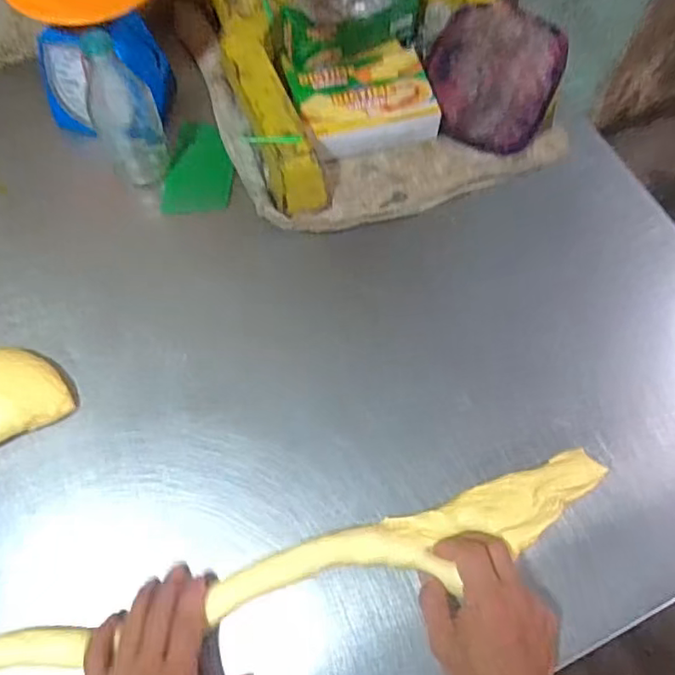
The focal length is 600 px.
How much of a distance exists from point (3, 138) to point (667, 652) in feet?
4.99

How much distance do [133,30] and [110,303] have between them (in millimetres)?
300

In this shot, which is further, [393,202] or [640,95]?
[640,95]

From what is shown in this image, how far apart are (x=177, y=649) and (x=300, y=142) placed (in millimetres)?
470

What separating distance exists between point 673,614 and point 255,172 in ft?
4.10

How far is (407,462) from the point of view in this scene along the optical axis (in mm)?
562

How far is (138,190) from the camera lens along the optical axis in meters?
0.69

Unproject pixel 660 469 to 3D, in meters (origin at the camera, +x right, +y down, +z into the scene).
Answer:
(0.306, 0.125, 0.569)

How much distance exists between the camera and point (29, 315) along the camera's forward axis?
617 mm

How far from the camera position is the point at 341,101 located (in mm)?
682

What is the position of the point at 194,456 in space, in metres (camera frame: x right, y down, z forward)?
(-0.133, 0.110, 0.559)

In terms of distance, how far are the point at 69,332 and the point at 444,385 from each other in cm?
38.5

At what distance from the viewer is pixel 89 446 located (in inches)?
22.06

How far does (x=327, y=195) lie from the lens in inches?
26.64

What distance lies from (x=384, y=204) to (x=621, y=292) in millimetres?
271

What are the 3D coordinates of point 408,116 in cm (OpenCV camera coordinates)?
(8.1, -25.2, 68.4)

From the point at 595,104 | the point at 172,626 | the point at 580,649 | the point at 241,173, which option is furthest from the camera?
the point at 595,104

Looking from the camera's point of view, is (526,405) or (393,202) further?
(393,202)

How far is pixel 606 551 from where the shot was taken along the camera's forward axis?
0.54 m

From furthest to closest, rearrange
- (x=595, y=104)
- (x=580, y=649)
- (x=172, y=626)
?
(x=595, y=104) > (x=580, y=649) > (x=172, y=626)

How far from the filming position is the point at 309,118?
66.9 cm

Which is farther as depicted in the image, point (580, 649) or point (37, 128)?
point (37, 128)

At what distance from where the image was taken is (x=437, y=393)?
0.59m
